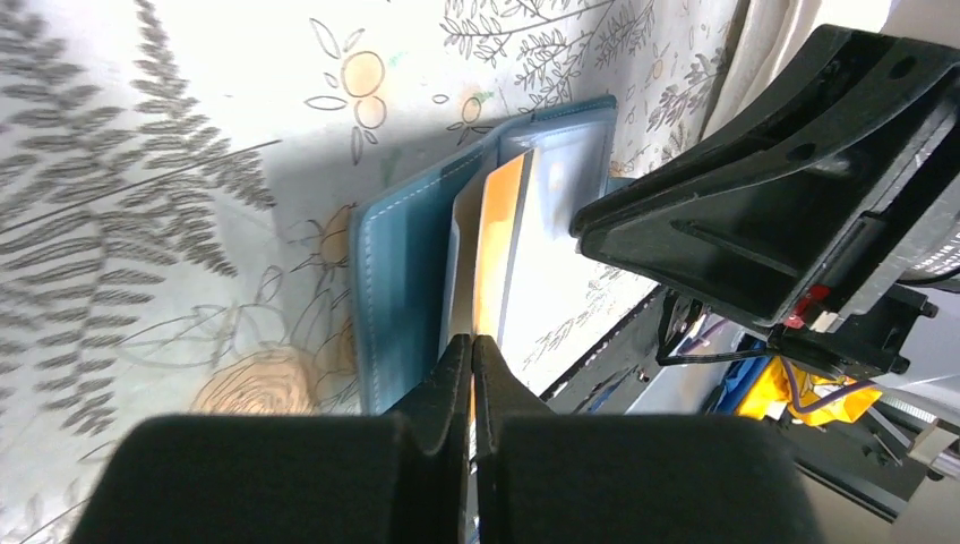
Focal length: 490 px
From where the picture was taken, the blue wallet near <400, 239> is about 14 centimeters away.
